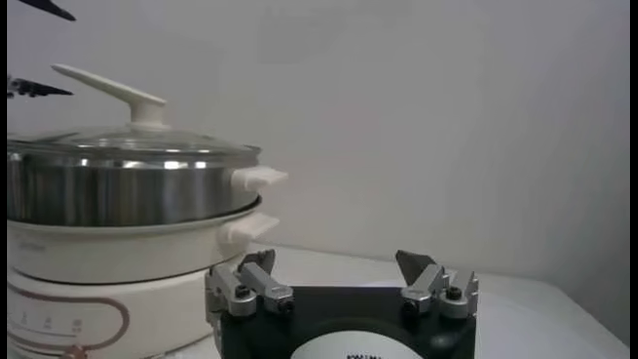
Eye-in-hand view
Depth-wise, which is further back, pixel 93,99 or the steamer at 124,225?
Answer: pixel 93,99
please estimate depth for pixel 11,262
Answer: 31.9cm
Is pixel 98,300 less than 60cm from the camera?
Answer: yes
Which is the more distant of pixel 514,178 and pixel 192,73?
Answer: pixel 192,73
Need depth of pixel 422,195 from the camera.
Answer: 63.7cm
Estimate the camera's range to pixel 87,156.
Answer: 28.6cm
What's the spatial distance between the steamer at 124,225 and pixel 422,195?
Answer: 51.0cm
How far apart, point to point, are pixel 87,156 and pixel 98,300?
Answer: 13.6cm
